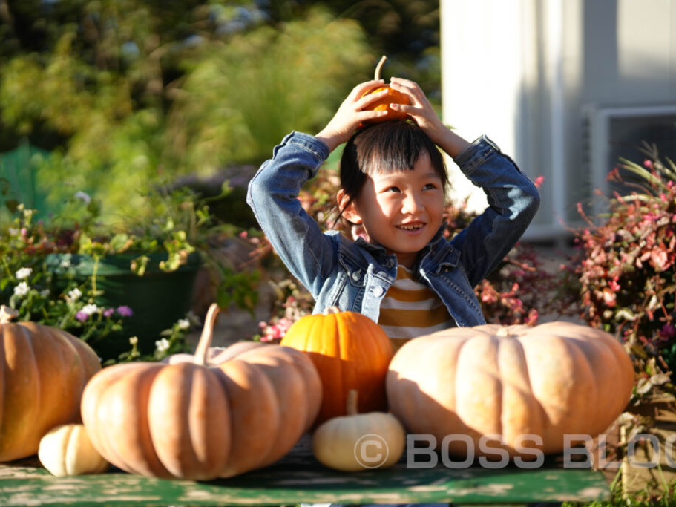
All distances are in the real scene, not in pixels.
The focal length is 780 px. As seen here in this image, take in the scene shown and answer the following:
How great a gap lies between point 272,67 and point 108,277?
284 inches

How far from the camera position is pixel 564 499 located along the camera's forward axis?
1.23m

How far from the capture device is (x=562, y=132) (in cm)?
519

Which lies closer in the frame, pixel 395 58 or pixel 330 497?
pixel 330 497

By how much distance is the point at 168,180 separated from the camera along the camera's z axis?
14.7 feet

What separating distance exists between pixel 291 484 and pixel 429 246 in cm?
105

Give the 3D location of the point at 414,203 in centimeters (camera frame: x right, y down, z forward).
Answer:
(20, -13, 206)

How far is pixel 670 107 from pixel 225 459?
452 centimetres

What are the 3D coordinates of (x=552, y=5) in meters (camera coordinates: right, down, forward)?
(1.40, -1.62, 5.10)

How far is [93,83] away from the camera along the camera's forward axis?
14951 millimetres

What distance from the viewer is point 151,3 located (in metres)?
15.1

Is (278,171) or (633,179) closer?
(278,171)

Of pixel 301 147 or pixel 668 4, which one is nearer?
pixel 301 147

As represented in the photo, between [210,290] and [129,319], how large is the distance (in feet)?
5.48

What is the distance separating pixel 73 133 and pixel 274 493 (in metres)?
13.8

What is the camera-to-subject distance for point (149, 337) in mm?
3965

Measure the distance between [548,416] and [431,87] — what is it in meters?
13.6

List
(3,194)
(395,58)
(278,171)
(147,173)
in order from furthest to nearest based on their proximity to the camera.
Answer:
(395,58)
(147,173)
(3,194)
(278,171)

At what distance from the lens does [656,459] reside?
2.88 meters

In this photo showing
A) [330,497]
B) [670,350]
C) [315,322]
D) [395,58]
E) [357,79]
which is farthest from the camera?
[395,58]

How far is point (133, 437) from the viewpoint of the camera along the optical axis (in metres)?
1.26

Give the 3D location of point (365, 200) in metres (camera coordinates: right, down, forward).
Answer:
(0.08, -0.14, 2.14)

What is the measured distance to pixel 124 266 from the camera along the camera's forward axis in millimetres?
3817
